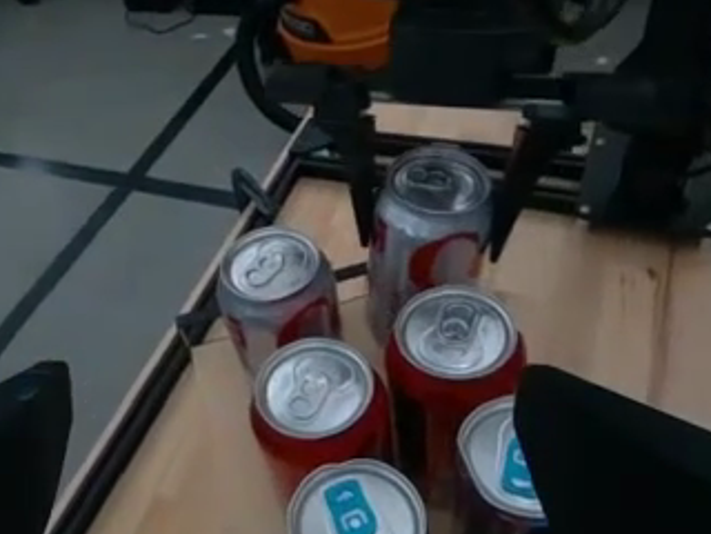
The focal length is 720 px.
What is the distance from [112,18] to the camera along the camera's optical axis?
3009 mm

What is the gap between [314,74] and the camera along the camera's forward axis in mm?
362

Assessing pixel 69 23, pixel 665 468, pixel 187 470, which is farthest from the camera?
pixel 69 23

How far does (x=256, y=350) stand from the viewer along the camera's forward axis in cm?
38.5

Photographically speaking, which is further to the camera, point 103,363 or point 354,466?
point 103,363

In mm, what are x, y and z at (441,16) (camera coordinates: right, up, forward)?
(37, 113, 336)

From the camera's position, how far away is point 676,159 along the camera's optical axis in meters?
0.701

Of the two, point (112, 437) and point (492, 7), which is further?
point (112, 437)

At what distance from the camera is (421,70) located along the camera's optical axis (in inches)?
13.75

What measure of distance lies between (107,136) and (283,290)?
88.58 inches

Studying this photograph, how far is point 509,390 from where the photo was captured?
1.100ft

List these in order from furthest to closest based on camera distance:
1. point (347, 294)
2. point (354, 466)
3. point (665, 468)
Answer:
1. point (347, 294)
2. point (354, 466)
3. point (665, 468)

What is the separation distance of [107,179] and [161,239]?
15.12 inches

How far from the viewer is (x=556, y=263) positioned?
728 mm

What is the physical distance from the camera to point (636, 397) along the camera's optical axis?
2.040 ft

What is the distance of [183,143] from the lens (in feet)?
7.698

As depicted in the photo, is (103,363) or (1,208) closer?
(103,363)

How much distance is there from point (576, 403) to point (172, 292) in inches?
72.99

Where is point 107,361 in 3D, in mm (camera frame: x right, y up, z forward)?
(-620, -237, 1727)

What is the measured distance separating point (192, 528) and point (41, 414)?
52.1 centimetres

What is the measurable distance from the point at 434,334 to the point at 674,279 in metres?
0.437

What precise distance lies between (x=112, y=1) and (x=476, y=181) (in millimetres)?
3191

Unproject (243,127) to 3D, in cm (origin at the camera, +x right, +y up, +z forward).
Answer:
(-37.8, 46.2, 237.3)
